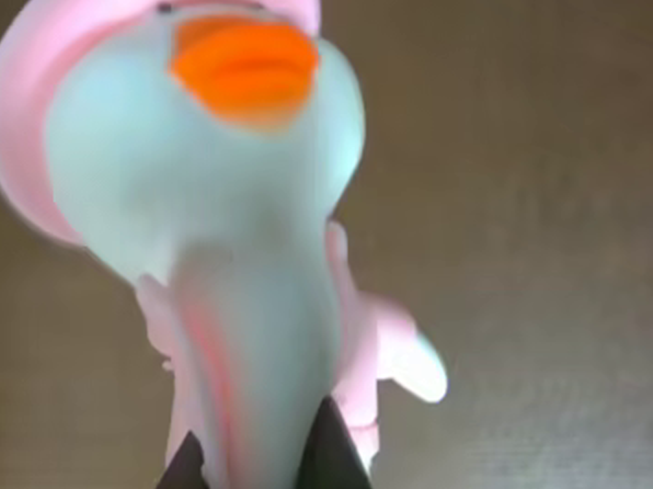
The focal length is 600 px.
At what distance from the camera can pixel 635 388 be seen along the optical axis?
0.19 meters

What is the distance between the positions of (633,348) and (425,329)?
0.06m

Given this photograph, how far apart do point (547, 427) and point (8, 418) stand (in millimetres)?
169

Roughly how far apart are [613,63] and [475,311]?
0.08 meters

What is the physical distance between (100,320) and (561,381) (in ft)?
0.46

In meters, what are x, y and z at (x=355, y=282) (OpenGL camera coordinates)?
(0.008, -0.011, -0.185)

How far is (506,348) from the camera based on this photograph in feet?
0.61

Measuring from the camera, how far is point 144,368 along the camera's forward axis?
18.5 cm

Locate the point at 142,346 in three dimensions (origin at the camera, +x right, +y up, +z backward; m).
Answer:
(-0.059, -0.033, -0.184)

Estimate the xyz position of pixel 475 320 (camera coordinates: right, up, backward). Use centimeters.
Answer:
(4.3, -2.2, -18.7)

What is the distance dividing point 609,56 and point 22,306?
0.19 metres

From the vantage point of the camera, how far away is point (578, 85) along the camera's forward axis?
183 mm

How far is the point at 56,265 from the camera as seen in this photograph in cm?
18.2

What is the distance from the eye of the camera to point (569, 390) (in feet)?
0.62

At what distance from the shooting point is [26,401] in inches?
7.25

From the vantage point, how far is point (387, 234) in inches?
7.25

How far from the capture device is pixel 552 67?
7.18 inches

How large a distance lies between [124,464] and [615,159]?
0.17 metres
